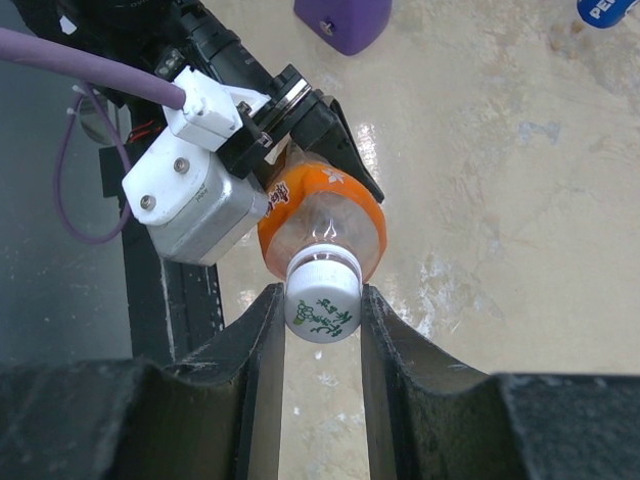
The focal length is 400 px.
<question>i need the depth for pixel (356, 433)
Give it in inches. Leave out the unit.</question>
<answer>18.5</answer>
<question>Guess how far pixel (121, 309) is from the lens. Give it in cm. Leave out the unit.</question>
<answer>49.0</answer>
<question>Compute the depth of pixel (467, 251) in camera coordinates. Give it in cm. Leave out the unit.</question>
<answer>49.5</answer>
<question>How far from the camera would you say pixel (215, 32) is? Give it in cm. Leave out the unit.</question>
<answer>20.6</answer>
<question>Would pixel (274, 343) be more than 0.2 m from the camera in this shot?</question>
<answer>No.</answer>
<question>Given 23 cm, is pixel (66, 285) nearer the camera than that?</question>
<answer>No.</answer>
